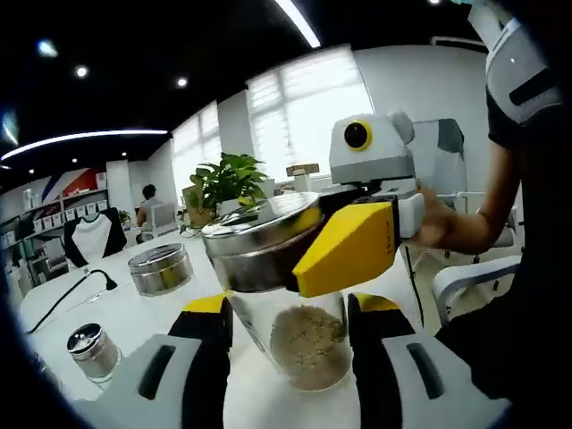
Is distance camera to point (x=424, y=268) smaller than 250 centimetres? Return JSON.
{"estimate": true}
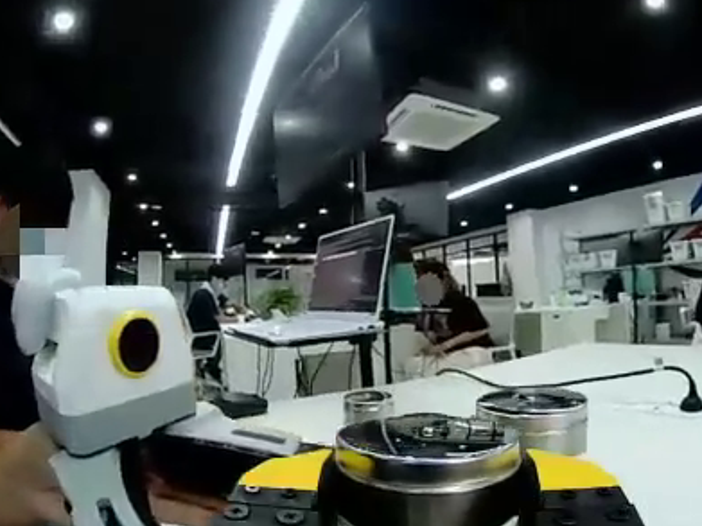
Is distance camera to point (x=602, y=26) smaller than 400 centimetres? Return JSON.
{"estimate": true}
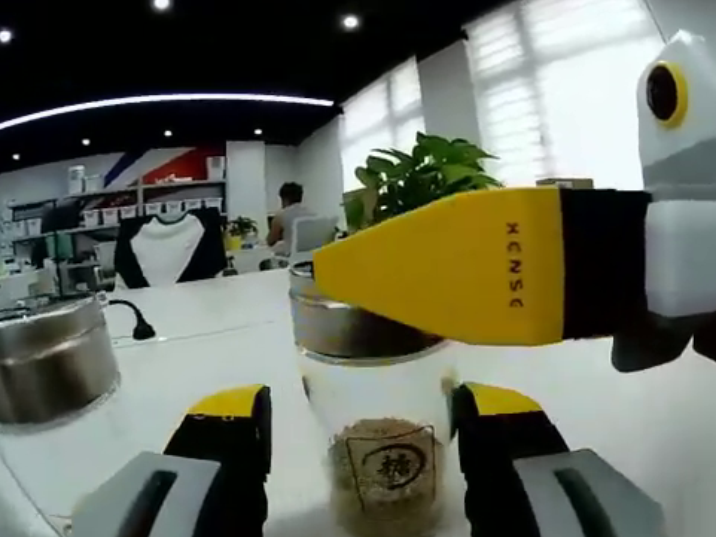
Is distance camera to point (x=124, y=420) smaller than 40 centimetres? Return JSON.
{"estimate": true}
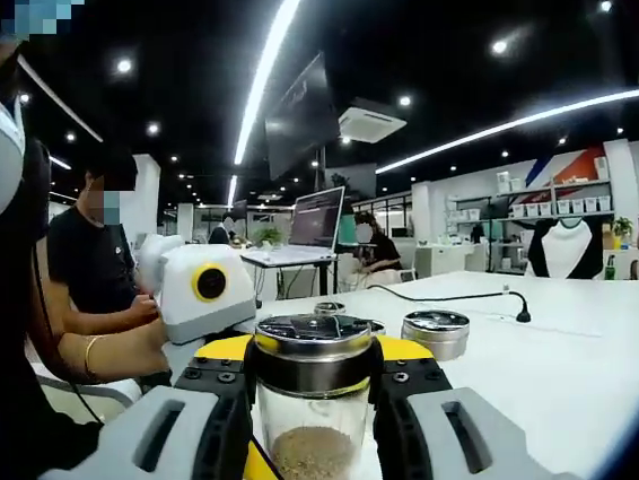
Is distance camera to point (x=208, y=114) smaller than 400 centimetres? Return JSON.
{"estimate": true}
